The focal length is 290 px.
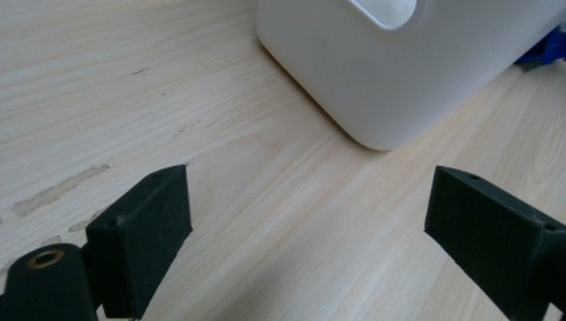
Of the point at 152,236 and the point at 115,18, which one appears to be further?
the point at 115,18

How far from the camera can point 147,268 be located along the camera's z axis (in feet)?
0.231

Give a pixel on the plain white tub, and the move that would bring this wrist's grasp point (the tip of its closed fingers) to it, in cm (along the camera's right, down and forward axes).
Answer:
[401,74], offset (5.9, -5.7, 5.3)

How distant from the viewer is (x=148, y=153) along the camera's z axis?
0.177 metres

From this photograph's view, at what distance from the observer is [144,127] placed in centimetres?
18.5

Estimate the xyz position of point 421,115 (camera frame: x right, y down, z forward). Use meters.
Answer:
(0.087, -0.028, 0.183)

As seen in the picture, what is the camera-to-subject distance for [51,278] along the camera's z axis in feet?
0.173

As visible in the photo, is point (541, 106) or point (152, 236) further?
point (541, 106)

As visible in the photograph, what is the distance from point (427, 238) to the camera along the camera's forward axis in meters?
0.199

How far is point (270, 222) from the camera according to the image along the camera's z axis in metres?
0.175

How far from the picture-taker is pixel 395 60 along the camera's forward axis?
6.47 inches

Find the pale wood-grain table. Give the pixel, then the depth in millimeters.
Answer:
[134, 86], 199 millimeters

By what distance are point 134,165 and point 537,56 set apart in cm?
47.2

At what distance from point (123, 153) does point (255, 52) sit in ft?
0.459

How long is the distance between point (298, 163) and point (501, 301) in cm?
14.3

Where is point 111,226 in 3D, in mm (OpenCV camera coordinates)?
(-36, 14, 61)

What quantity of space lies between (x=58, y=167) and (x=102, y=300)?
0.127 meters

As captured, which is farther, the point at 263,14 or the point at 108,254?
the point at 263,14

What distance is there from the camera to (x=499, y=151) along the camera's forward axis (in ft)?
0.900
